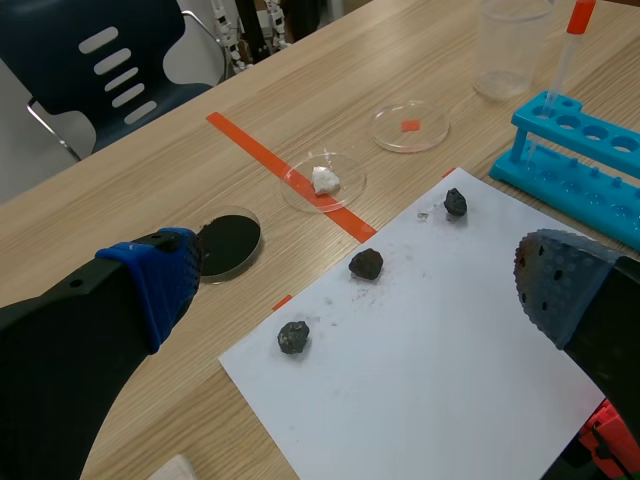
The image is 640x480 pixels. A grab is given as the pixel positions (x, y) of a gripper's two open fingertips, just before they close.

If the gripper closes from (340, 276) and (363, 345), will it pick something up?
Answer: No

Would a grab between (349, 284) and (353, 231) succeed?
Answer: No

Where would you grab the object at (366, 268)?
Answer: [[357, 240], [375, 300]]

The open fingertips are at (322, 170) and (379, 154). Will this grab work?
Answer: No

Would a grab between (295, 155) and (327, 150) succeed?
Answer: No

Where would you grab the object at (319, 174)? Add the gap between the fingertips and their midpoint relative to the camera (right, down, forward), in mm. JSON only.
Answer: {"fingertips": [[304, 187], [347, 177]], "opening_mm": 48, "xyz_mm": [2, -69, 420]}

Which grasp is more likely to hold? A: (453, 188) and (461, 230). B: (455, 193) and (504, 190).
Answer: A

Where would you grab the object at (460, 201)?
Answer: [[431, 211], [474, 206]]

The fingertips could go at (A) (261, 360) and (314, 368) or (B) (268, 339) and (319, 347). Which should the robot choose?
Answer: B

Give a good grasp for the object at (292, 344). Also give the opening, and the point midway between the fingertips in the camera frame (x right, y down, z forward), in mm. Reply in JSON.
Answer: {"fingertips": [[268, 356], [322, 326]], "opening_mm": 48, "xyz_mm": [-22, 75, 312]}

